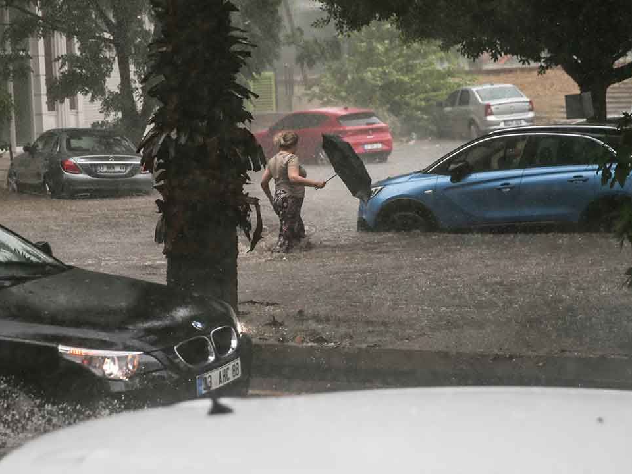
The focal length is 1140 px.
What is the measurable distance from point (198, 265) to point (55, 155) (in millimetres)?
14589

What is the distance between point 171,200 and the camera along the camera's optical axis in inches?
338

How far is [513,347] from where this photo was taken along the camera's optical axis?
7781mm

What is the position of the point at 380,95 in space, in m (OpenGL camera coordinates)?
(2.24, 4.96, -39.88)

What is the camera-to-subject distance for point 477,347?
305 inches

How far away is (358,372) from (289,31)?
57.0 meters

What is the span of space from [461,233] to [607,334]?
20.9 ft

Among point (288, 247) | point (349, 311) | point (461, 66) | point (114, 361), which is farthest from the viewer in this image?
point (461, 66)

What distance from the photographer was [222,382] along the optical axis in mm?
6053

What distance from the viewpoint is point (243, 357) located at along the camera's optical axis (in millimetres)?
6374

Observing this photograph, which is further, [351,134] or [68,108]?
[68,108]

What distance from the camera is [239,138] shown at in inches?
333

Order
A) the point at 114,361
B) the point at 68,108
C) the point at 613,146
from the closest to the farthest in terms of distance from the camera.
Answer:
the point at 114,361, the point at 613,146, the point at 68,108

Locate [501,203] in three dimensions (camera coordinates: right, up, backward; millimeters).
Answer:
(2274, 416, -13943)

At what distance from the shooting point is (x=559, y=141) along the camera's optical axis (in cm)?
1358

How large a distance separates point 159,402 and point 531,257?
733 cm

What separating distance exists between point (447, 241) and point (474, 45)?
214 inches

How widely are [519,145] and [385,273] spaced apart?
3.30 metres

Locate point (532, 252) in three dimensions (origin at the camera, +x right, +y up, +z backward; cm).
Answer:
(241, -17, -1266)

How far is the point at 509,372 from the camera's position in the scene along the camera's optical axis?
748 cm

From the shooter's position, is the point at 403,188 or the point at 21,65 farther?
the point at 21,65

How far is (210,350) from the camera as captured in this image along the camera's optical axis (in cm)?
607

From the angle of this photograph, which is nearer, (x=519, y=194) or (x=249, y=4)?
(x=519, y=194)
